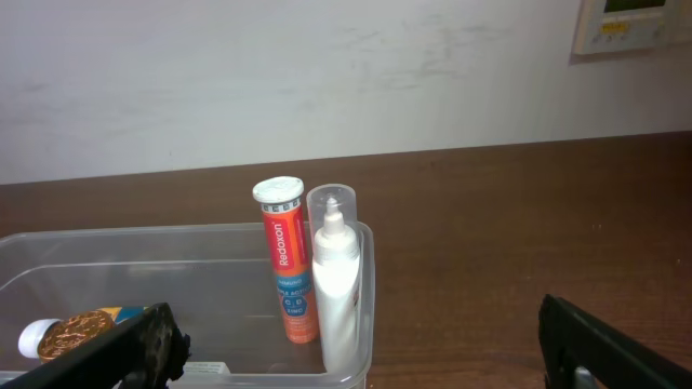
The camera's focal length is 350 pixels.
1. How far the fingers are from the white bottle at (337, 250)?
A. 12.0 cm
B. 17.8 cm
A
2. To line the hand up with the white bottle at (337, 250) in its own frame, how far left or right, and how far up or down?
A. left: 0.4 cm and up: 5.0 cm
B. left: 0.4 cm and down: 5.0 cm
B
